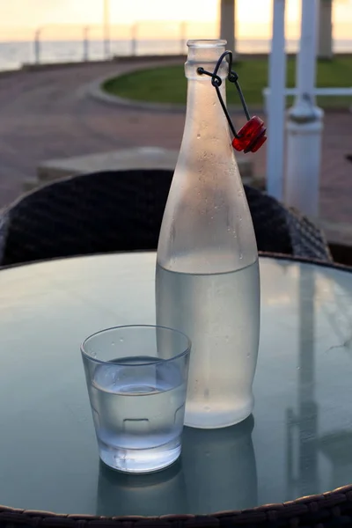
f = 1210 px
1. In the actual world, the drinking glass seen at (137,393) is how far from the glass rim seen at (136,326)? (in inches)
3.9in
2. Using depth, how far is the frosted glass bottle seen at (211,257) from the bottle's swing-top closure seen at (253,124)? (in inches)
4.4in
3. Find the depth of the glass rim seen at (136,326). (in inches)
38.4in
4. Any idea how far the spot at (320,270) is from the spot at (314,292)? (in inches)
3.8in
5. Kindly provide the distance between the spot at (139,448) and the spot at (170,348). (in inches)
3.3in
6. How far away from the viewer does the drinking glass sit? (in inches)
34.9in
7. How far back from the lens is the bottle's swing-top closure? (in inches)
37.6in
